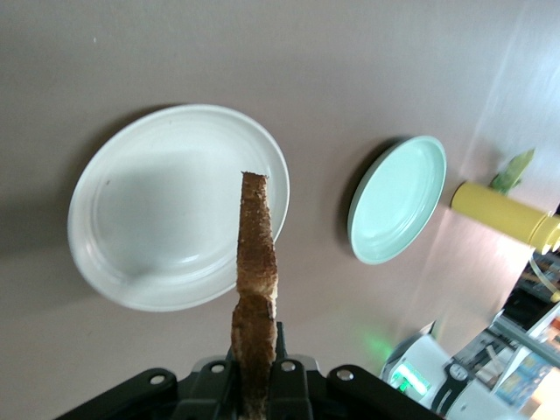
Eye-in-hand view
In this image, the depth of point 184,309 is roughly 37.6 centimetres.
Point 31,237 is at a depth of 25.6 centimetres.
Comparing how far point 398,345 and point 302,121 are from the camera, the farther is point 398,345.
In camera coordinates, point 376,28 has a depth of 35.8 centimetres.
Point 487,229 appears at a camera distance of 82.3 centimetres.
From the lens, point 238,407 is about 12.3 centimetres away.
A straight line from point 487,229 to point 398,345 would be 35.7 centimetres long.
